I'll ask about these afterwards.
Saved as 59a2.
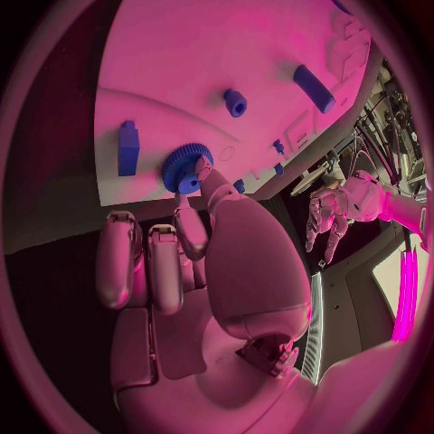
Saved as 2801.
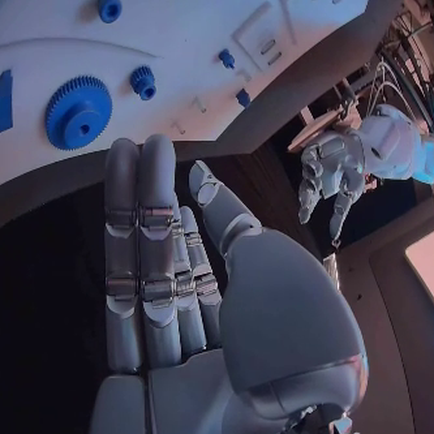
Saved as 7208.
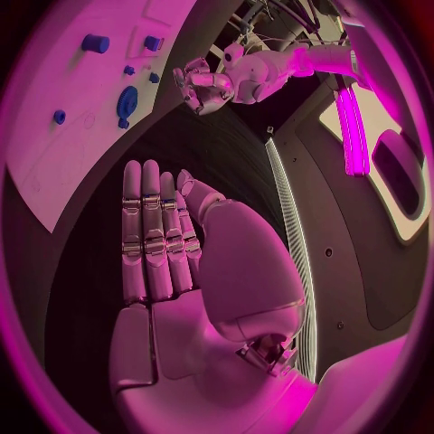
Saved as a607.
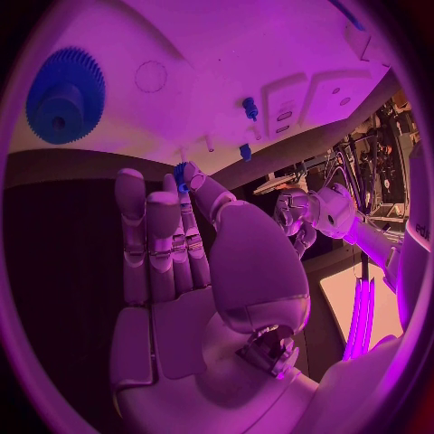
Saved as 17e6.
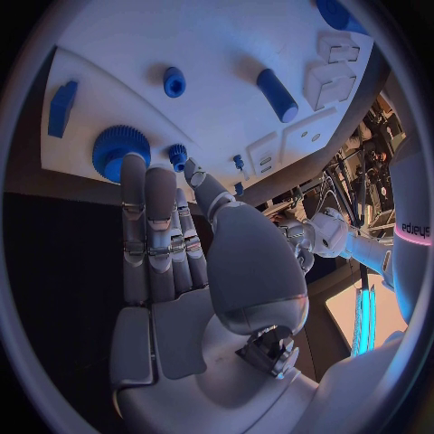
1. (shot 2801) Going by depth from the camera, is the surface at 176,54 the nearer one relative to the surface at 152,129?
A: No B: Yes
B
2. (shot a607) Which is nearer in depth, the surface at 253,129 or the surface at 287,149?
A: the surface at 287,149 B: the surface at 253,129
B
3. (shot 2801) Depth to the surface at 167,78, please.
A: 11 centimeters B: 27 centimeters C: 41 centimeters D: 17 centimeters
D
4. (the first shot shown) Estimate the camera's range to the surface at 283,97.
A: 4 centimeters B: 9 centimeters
B
